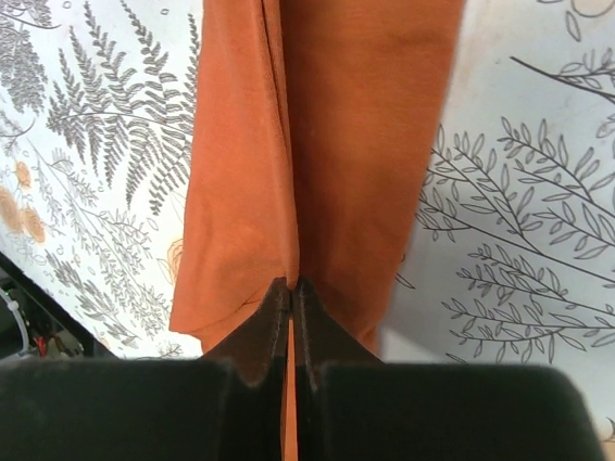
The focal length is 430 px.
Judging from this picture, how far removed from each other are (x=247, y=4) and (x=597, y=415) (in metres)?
0.167

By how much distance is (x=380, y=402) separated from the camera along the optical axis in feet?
0.105

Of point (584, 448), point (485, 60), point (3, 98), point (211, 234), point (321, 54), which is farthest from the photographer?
point (3, 98)

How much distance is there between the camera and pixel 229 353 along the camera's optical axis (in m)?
0.082

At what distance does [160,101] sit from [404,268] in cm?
13.1

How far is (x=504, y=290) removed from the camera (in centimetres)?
13.1

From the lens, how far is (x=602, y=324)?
0.119 m

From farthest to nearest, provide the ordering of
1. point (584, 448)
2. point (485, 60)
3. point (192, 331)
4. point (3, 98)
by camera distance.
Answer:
1. point (3, 98)
2. point (192, 331)
3. point (485, 60)
4. point (584, 448)

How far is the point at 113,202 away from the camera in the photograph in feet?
0.786

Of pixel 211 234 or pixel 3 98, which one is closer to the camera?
pixel 211 234

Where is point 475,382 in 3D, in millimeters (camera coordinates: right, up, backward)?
(13, -12, -33)

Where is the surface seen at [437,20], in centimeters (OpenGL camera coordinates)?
(3.6, 5.8, -11.7)

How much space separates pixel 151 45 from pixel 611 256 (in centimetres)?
18.6

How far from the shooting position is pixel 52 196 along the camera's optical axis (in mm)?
281

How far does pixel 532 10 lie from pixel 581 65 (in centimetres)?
1.8

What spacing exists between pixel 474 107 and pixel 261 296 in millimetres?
109

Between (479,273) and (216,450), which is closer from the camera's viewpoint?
(216,450)

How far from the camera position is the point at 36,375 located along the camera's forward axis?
3.3 cm

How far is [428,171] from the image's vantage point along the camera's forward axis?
0.437 ft

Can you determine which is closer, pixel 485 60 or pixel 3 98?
pixel 485 60

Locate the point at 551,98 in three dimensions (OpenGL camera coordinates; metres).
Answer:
(0.062, 0.034, -0.109)

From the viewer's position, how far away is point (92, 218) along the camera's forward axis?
259mm

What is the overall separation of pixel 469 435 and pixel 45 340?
1.356 feet
